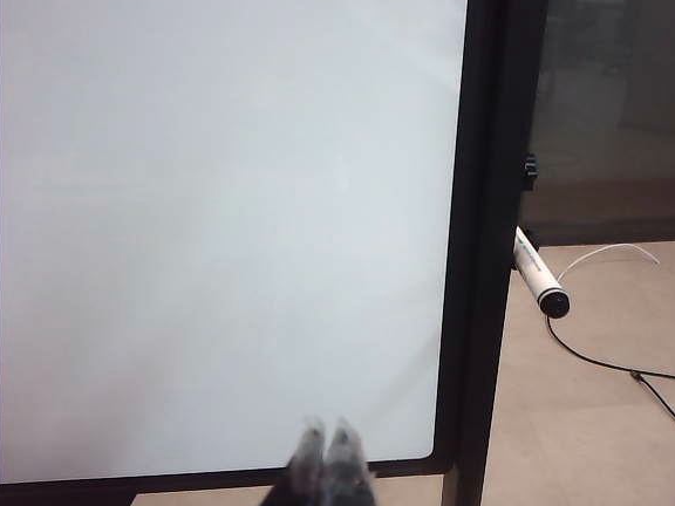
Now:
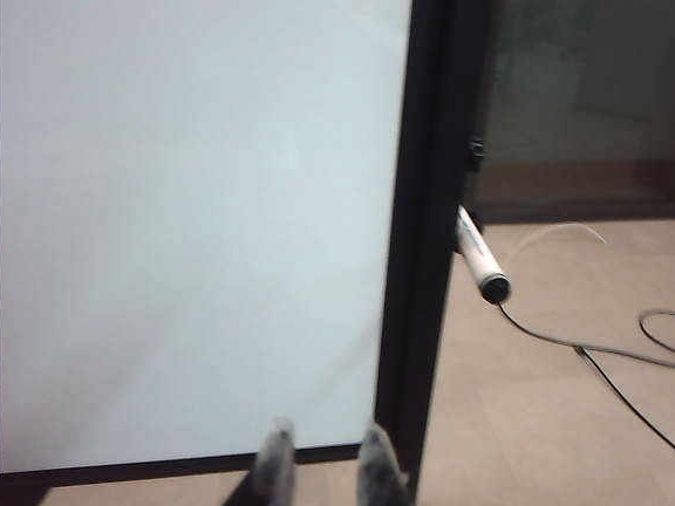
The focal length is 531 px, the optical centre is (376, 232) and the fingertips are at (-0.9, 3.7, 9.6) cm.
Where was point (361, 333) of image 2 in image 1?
[419, 351]
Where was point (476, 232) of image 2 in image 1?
[532, 249]
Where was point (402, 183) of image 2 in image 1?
[459, 203]
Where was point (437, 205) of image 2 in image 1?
[494, 224]
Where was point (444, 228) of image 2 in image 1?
[500, 247]
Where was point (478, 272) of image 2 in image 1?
[536, 286]
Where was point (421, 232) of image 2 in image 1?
[478, 250]
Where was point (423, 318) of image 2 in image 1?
[484, 335]
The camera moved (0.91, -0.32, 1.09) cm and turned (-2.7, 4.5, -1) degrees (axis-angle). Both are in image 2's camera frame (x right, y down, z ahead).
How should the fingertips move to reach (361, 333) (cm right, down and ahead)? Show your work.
Same point in image 1: (419, 351)
Lens distortion: small
Corrected for the turn = (419, 351) rotated by (2.7, -4.5, 1) degrees = (375, 325)
Disparity in x = 375 − 361 = 14 px
Pixels from centre = 375 − 376 = -1 px
Depth = (focal length × move right − pixels from centre × move ahead) / disparity = (531 × 0.91 − (-1) × 1.09) / 14 = (483.21 − (-1.09)) / 14 = 484.3 / 14 = 34.6 cm
Right of the camera = (x − centre x) × depth / focal length = (361 − 376) × 34.6 / 531 = -1.0 cm
Down from the camera = (y − centre y) × depth / focal length = (333 − 232) × 34.6 / 531 = 6.6 cm
Offset = (right, down, depth) − fingertips = (-1.0, 6.6, 34.6) − (-0.9, 3.7, 9.6) = (-0.1, 2.9, 25.0) cm
Would the fingertips close on that exact spot? no
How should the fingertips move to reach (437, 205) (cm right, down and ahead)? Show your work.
Same point in image 1: (494, 224)
Lens distortion: small
Corrected for the turn = (494, 224) rotated by (2.7, -4.5, 1) degrees = (451, 201)
Disparity in x = 451 − 437 = 14 px
Pixels from centre = 451 − 376 = 75 px
Depth = (focal length × move right − pixels from centre × move ahead) / disparity = (531 × 0.91 − 75 × 1.09) / 14 = (483.21 − 81.75) / 14 = 401.46 / 14 = 28.7 cm
Right of the camera = (x − centre x) × depth / focal length = (437 − 376) × 28.7 / 531 = 3.3 cm
Down from the camera = (y − centre y) × depth / focal length = (205 − 232) × 28.7 / 531 = -1.5 cm
Offset = (right, down, depth) − fingertips = (3.3, -1.5, 28.7) − (-0.9, 3.7, 9.6) = (4.2, -5.2, 19.1) cm
Would the fingertips close on that exact spot? no
